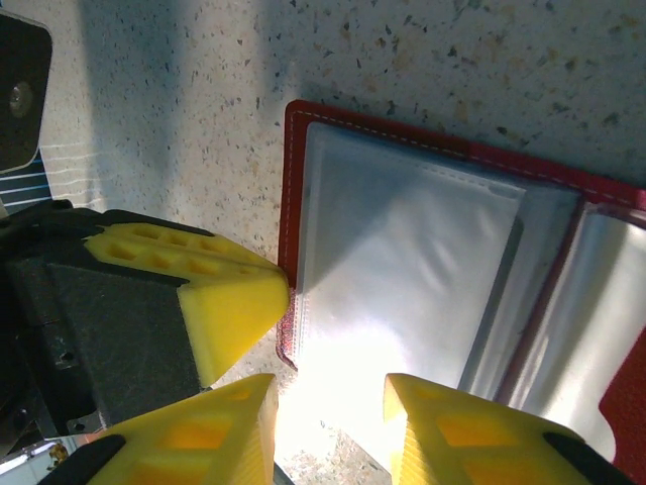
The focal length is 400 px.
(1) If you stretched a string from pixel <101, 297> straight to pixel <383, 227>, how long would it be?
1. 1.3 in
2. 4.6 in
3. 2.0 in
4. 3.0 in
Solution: 4
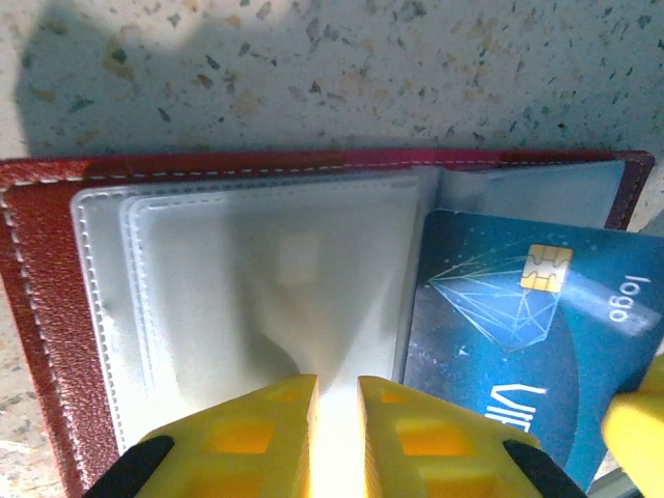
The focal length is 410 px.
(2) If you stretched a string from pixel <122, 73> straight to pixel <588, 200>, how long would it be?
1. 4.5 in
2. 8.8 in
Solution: 1
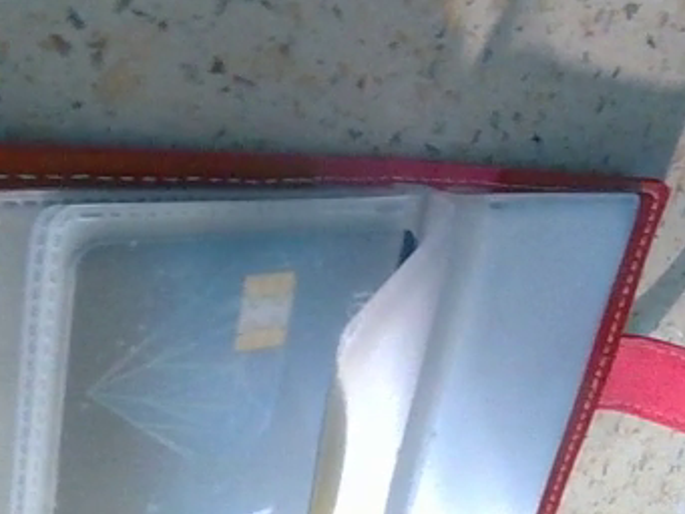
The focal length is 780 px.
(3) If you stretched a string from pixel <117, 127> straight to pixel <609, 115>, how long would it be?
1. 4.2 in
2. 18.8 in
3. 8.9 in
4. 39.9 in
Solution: 1
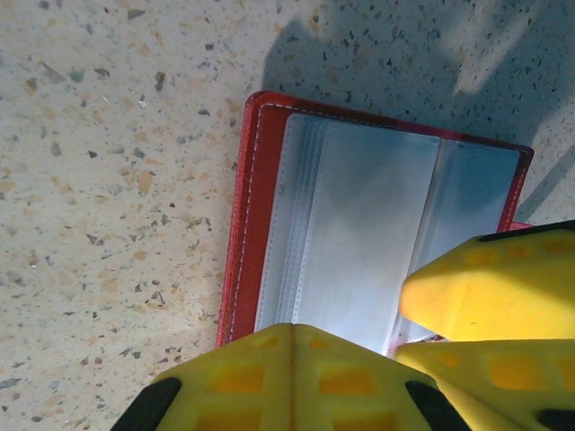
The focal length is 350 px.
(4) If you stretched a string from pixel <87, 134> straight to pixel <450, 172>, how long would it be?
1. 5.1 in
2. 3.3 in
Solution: 1
